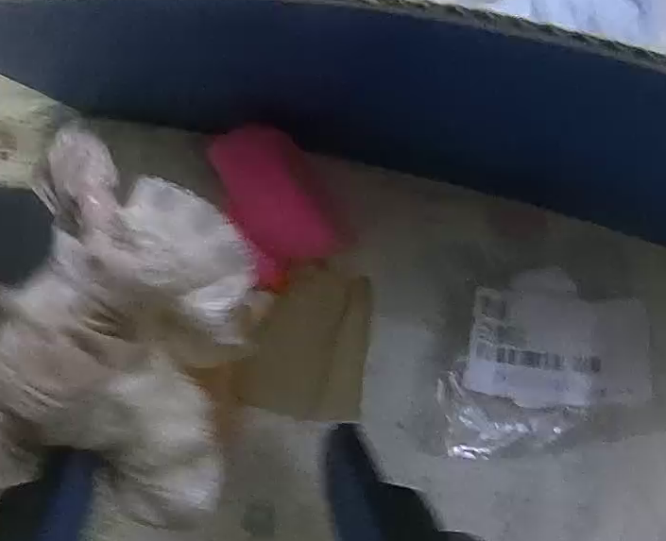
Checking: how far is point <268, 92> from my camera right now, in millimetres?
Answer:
136 millimetres
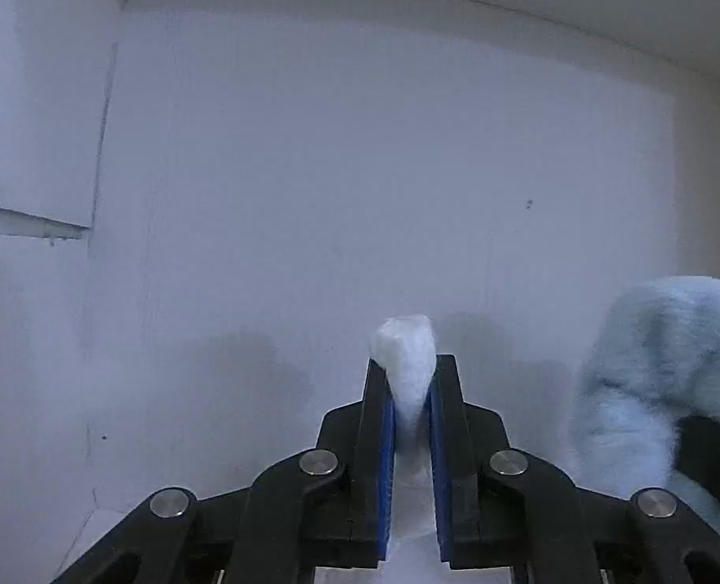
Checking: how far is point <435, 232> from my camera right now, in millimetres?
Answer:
174 millimetres
